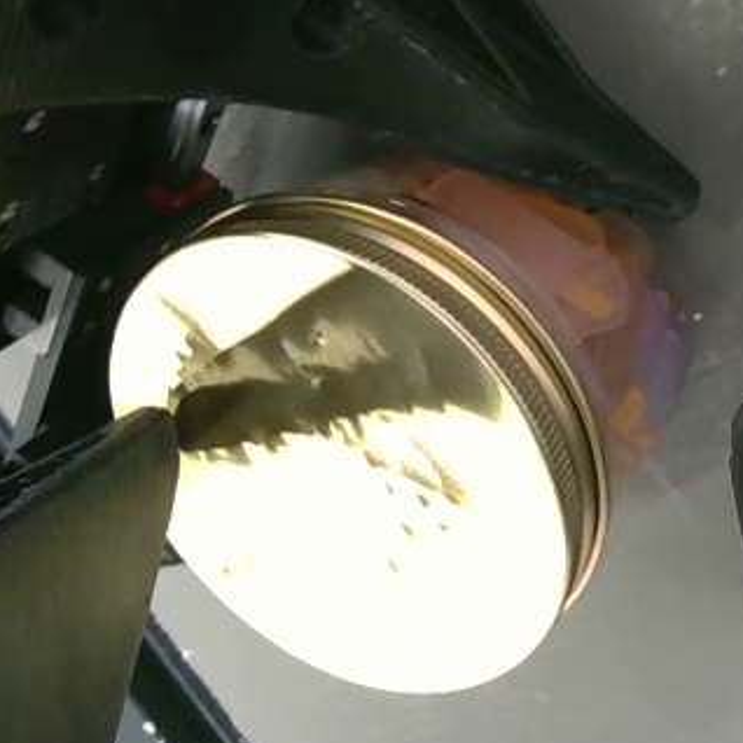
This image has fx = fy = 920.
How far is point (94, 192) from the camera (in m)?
0.142
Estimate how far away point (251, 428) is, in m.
0.140
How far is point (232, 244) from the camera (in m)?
0.129
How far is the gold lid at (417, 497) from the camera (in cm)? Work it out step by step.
True size ~ 7.6 cm
Opposite edges: (176, 256), (548, 627)
Size in the image = sqrt((548 - 176)**2 + (627 - 256)**2) = 525 px
Depth = focal length * true size / size in the image = 920 * 7.6 / 525 = 13.3 cm
